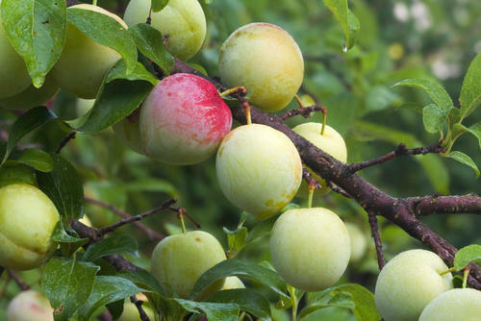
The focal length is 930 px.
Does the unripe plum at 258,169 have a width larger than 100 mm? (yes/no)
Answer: no
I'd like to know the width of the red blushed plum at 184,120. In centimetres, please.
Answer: Just about 4.2 cm.
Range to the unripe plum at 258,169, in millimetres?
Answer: The camera is 398 mm from the unripe plum at 258,169.
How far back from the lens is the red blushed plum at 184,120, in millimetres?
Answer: Roughly 408 mm from the viewpoint.
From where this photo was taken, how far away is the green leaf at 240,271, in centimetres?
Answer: Its depth is about 43.9 cm.
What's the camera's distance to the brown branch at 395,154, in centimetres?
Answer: 41.0 cm from the camera.
